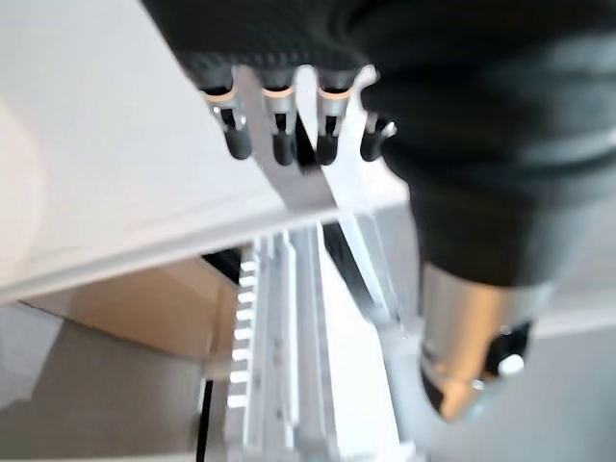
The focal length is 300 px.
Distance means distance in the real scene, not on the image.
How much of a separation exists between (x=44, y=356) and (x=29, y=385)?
70 mm

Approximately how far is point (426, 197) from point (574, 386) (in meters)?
1.233

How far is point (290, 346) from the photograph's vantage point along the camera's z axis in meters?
0.390

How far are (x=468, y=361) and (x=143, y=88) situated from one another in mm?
328

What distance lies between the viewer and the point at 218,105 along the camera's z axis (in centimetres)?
11.9

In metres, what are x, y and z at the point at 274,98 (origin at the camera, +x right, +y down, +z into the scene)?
(-0.018, -0.068, 0.137)

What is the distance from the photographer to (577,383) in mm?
921

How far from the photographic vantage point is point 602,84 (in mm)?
44

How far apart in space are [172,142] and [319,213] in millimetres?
179

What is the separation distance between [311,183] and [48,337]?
83.9cm

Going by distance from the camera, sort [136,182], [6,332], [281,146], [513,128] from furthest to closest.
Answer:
[6,332], [136,182], [281,146], [513,128]

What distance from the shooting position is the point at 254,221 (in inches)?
15.79

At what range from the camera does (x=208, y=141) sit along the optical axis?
0.321m

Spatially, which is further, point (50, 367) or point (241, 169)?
point (50, 367)

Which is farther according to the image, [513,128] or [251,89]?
[251,89]

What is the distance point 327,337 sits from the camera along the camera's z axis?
0.386 m

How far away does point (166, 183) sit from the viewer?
36.6 cm

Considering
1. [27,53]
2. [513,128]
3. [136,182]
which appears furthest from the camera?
[136,182]

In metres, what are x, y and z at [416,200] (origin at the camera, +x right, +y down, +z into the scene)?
(0.023, -0.011, 0.069)

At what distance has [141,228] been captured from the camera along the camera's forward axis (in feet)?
1.415

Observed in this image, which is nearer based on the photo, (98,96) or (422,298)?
(422,298)

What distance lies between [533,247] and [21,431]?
1.013 meters

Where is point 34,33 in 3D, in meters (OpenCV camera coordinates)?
(-0.225, -0.173, 0.236)
